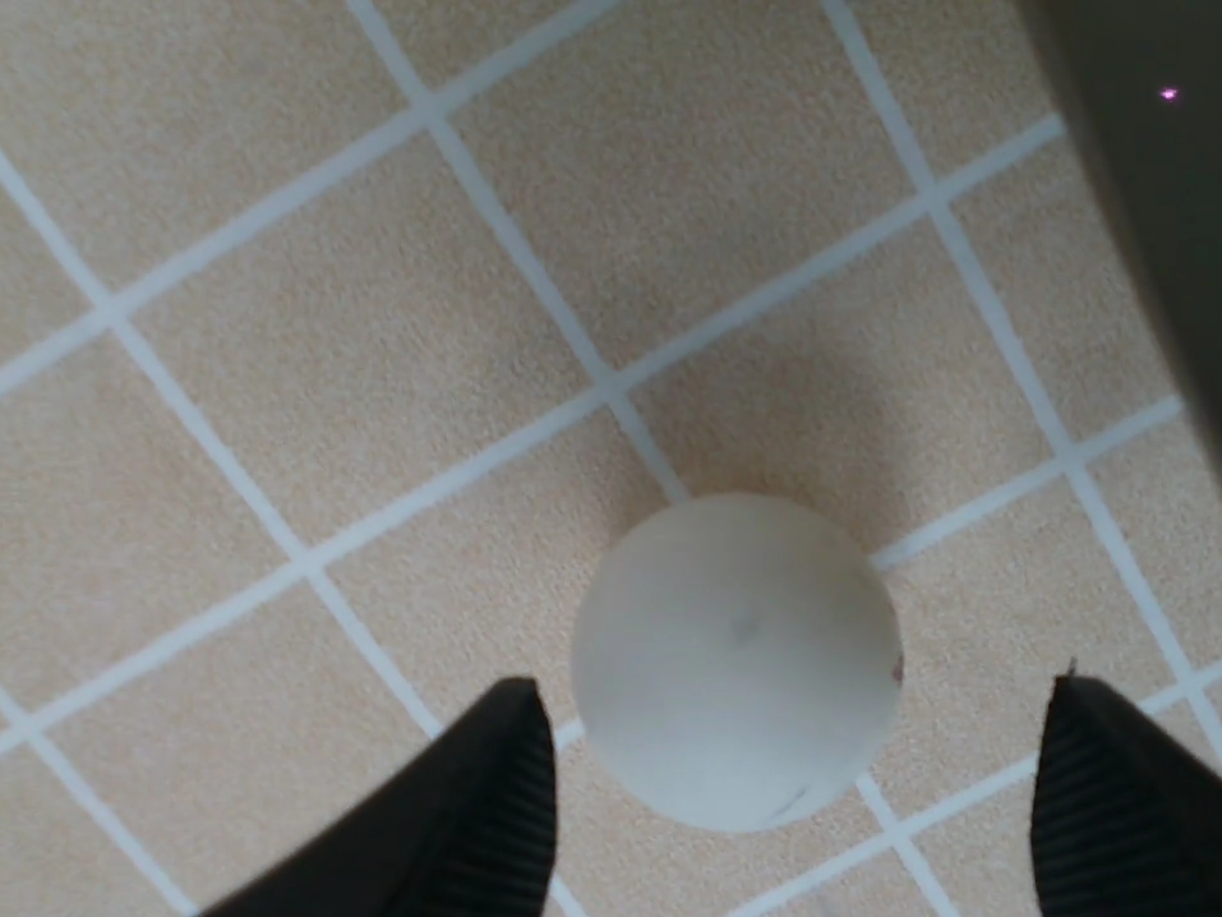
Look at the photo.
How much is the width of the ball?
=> 3.6 cm
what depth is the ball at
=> 11.7 cm
